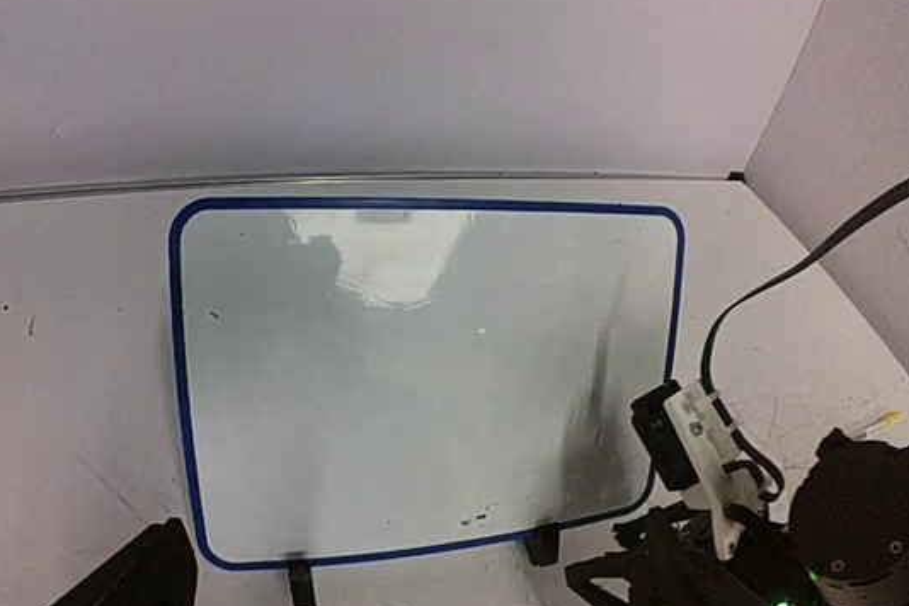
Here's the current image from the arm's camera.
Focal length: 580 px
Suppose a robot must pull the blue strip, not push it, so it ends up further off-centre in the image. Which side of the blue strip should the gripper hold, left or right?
left
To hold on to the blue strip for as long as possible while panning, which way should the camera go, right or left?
left
